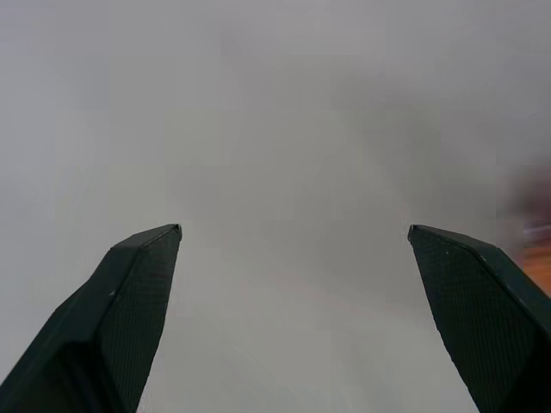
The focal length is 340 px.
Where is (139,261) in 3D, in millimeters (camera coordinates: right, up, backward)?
(-28, -11, -71)

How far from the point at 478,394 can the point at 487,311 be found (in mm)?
18

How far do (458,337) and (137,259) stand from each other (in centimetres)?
7.2

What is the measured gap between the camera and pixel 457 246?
0.253 ft

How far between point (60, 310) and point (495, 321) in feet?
0.265

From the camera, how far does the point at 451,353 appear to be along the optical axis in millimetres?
78

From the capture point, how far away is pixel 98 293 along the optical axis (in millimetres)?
62

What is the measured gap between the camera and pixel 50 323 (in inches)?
2.31

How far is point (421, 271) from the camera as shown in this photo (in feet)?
0.316

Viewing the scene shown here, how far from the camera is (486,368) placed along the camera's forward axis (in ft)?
0.217

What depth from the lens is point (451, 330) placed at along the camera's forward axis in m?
0.078

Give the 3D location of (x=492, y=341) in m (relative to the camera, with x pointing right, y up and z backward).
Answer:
(0.042, -0.026, -0.065)

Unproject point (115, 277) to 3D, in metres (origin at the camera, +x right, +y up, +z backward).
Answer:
(-0.031, -0.013, -0.065)

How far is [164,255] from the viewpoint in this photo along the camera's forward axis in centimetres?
8.8

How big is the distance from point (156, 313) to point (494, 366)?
0.235 ft

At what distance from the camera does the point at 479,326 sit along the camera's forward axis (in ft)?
0.225
